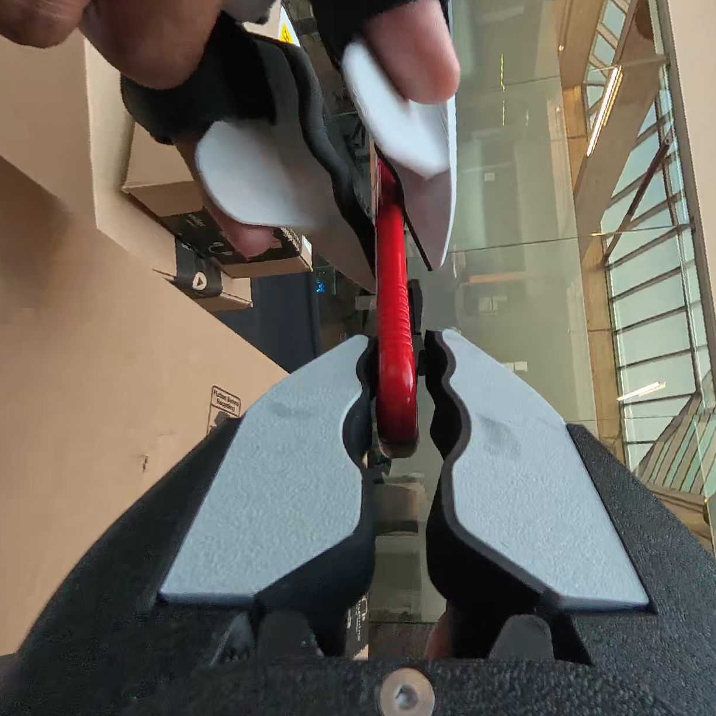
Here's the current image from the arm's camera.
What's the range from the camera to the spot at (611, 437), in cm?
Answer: 215
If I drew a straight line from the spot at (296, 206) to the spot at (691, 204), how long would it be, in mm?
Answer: 2767
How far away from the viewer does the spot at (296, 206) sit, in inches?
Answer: 6
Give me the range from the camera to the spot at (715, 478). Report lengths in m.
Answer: 1.99
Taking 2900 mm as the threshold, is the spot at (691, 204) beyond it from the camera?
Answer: No.
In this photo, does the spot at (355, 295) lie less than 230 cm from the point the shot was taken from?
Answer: No.
